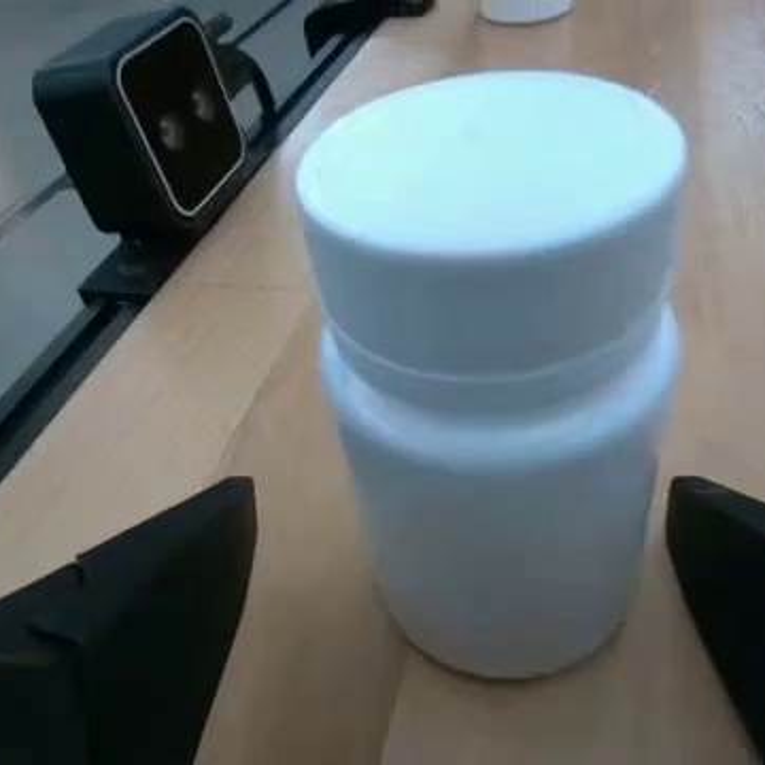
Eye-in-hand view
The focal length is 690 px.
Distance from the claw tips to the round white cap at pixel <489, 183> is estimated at 6.2 cm.
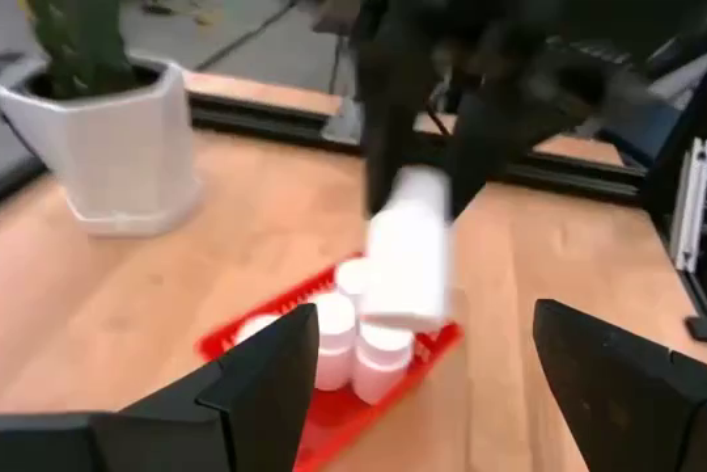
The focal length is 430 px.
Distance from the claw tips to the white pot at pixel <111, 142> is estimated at 36.0 cm.
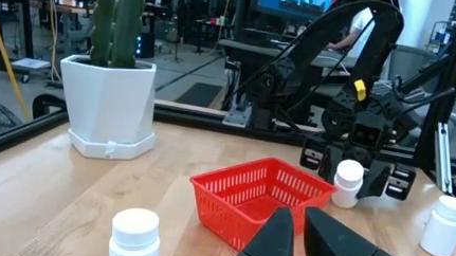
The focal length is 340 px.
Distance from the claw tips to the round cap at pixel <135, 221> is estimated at 20.7 cm.
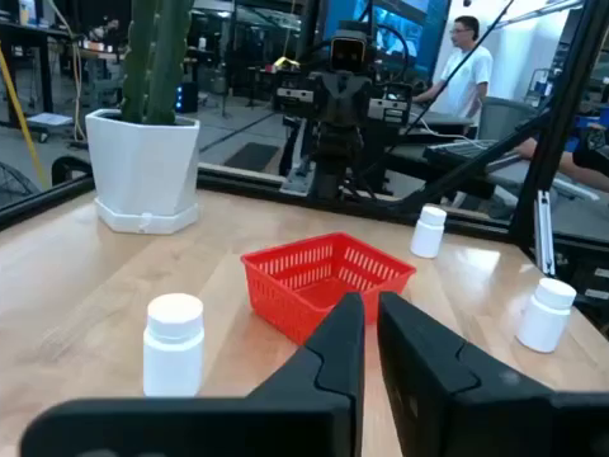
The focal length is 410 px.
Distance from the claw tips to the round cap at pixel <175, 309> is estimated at 20.7 cm.
